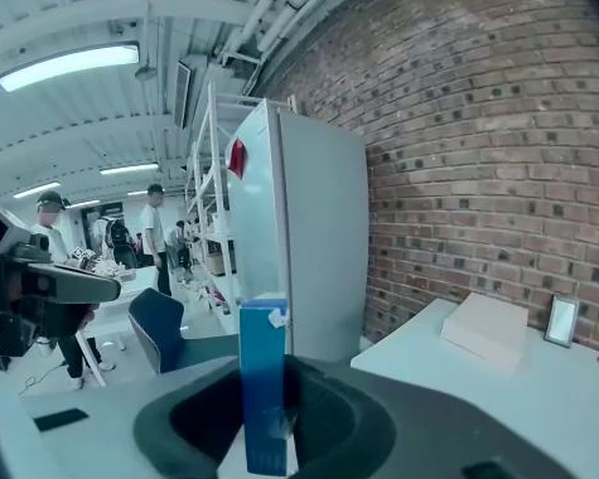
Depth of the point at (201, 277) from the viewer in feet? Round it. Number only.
8

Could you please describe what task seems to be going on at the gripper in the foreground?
The gripper seems to be holding or handling a slim blue box.

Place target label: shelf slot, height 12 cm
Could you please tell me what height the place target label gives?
The label gives a height of 12 cm.

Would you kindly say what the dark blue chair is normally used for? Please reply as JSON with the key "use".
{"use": "sitting on"}

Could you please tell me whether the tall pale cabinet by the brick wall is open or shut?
Shut

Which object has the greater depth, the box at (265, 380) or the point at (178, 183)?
point at (178, 183)

